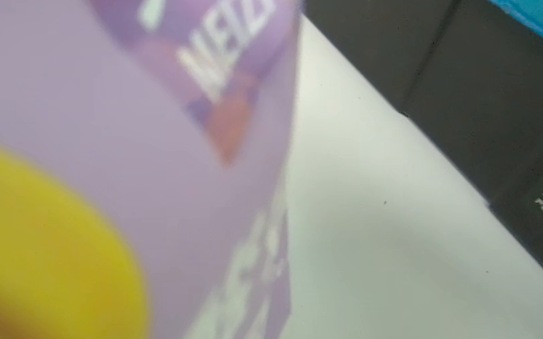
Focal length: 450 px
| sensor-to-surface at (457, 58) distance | 0.27 metres |
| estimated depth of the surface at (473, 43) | 0.26 metres |
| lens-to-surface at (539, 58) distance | 0.23 metres |
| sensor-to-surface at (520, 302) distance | 0.26 metres |
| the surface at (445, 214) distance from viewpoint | 0.29 metres |
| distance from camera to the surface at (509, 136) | 0.26 metres |
